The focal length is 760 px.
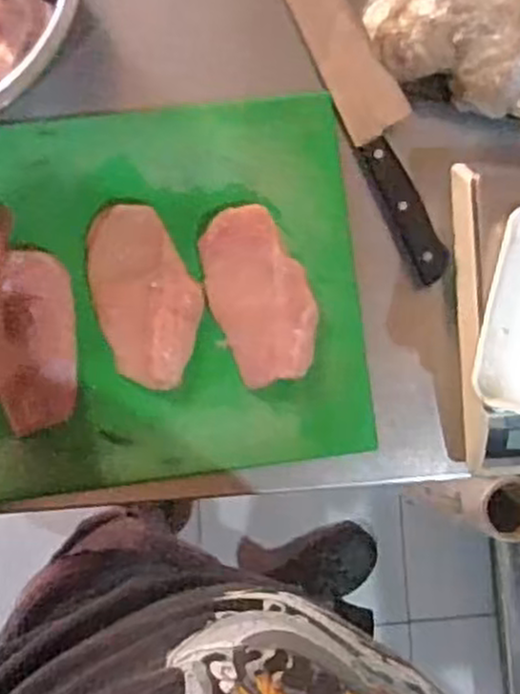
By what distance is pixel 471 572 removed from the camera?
1.419m

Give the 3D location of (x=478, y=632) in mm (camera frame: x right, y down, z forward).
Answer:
(408, 536, 1423)

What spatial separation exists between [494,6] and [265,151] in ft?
0.652

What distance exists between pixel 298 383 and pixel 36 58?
30.5 cm

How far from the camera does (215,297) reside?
23.98 inches

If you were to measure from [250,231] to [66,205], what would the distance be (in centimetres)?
15.8

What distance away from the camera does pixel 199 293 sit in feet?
1.998

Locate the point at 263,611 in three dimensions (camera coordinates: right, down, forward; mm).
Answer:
(2, 149, 425)

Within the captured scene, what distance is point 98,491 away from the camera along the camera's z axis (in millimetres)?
602

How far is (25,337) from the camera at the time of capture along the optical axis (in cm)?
57.3

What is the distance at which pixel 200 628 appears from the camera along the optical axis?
402 mm

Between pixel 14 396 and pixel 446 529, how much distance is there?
104.1 centimetres

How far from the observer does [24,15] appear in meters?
0.604

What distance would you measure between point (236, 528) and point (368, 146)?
0.910 metres

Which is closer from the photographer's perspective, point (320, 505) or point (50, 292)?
point (50, 292)

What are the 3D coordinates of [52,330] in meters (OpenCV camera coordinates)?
(-0.162, -0.012, 0.588)

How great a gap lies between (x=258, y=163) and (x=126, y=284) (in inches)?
5.71

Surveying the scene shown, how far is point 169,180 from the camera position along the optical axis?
2.080ft

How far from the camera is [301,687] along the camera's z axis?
352 millimetres

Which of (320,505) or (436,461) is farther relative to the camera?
(320,505)
